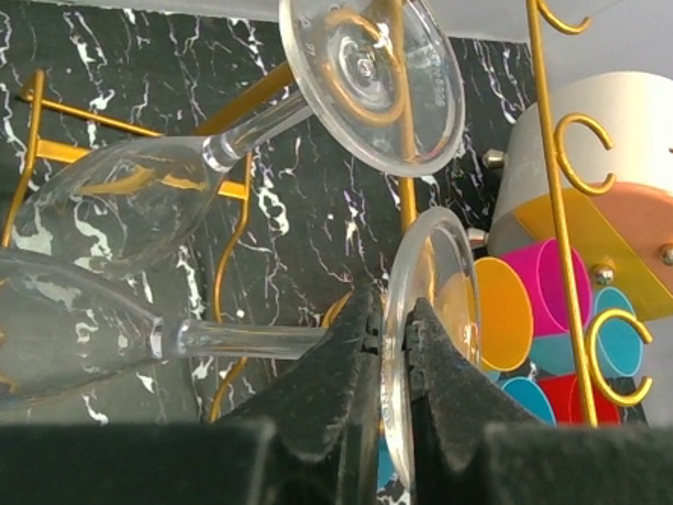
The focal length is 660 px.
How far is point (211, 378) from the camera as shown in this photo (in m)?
0.50

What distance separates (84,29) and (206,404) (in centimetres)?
29.2

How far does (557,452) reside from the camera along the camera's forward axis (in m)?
0.03

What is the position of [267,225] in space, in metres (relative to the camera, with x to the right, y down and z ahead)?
(-0.057, -0.024, 0.567)

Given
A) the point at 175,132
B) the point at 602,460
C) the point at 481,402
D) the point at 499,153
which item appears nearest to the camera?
the point at 602,460

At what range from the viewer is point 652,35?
2.812ft

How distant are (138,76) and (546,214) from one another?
1.264 ft

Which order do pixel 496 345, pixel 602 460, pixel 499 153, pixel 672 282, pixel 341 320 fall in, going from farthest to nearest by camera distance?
pixel 499 153
pixel 672 282
pixel 496 345
pixel 341 320
pixel 602 460

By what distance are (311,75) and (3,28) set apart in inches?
15.22

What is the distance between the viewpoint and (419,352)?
0.10 meters

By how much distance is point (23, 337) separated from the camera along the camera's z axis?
0.20 m

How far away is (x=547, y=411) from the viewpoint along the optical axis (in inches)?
19.40

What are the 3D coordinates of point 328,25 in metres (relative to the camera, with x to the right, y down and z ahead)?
(-0.002, -0.060, 0.171)

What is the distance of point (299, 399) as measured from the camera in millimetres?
84

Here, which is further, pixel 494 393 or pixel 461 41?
pixel 461 41

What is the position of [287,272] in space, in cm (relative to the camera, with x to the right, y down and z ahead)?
(-4.0, 1.6, 56.8)

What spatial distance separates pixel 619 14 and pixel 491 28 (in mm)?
202

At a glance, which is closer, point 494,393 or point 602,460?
point 602,460

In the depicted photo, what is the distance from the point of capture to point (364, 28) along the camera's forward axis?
0.592 feet

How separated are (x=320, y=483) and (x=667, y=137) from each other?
0.64 m

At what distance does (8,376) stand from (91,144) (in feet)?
1.02

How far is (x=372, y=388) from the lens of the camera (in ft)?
0.31

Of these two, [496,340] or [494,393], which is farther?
[496,340]
